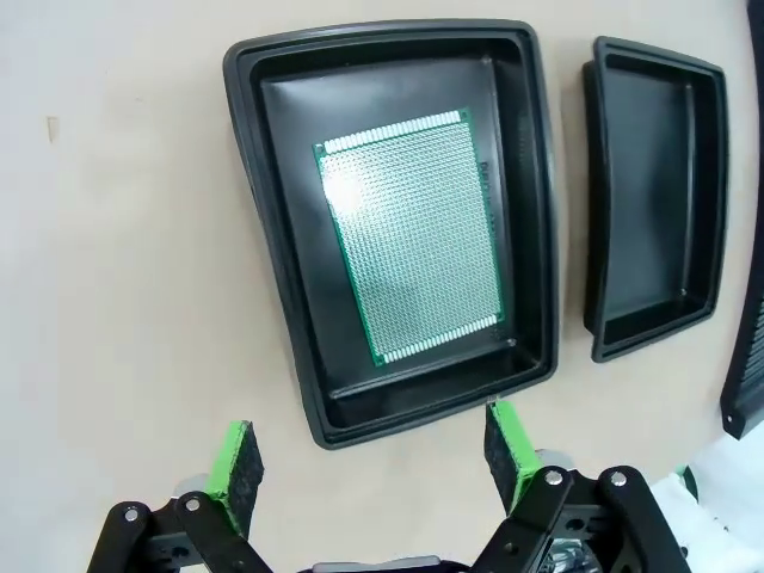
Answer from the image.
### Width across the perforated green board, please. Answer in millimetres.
79 mm

